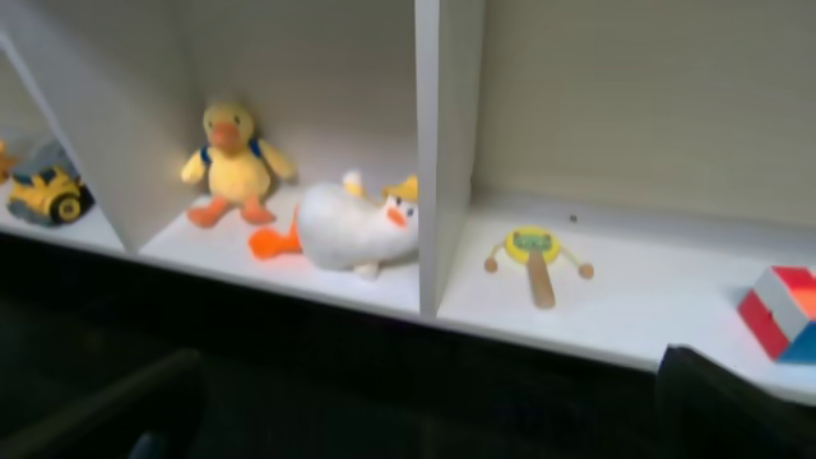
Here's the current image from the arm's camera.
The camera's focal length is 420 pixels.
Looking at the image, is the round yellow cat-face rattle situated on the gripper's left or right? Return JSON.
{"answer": "right"}
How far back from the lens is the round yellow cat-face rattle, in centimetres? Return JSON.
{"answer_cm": 40.3}
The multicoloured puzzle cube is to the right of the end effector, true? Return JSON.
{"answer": true}
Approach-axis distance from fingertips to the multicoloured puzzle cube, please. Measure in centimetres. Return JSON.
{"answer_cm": 17.4}
